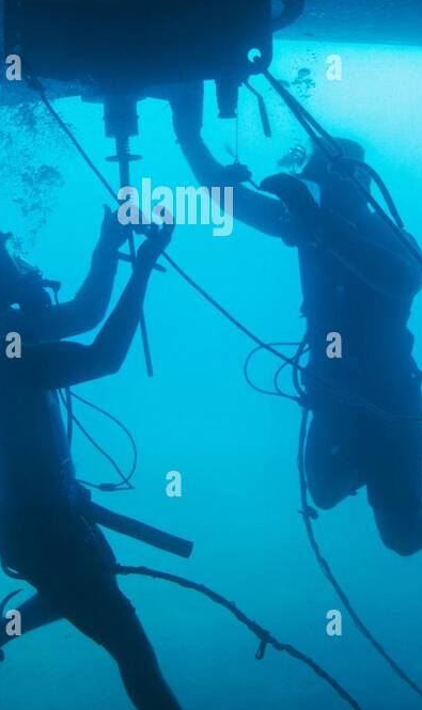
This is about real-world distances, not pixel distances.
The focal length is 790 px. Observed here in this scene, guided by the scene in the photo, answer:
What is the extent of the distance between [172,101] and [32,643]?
9.47 metres

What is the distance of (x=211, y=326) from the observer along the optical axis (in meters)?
61.7

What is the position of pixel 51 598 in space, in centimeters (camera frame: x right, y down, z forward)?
(-96, 144, 490)

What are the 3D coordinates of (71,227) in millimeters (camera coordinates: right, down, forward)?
(-12692, -11544, 70109)

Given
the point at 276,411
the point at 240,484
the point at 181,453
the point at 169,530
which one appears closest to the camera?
the point at 169,530

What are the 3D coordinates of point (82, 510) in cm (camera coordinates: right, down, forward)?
(-79, 94, 495)

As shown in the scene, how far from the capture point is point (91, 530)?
4.96 metres

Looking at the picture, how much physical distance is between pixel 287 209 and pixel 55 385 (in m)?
1.84

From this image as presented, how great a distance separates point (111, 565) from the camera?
4.90m

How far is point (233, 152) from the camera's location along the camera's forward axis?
4667 millimetres

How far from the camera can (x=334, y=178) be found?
5174mm

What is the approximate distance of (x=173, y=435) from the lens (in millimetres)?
41915

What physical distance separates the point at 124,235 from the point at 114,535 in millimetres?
17557

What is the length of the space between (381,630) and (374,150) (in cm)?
3826

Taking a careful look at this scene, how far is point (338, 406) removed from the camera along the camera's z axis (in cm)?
566

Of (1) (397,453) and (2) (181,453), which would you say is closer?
(1) (397,453)

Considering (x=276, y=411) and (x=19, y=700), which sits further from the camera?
(x=276, y=411)

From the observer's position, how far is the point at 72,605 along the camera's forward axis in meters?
4.86

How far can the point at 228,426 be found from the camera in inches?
1821

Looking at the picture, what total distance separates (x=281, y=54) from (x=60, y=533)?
231 inches

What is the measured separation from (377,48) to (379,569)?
973 cm

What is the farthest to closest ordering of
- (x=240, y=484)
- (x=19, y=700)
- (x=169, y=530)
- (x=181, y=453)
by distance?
(x=181, y=453) > (x=240, y=484) > (x=169, y=530) > (x=19, y=700)

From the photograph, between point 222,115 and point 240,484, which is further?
point 240,484
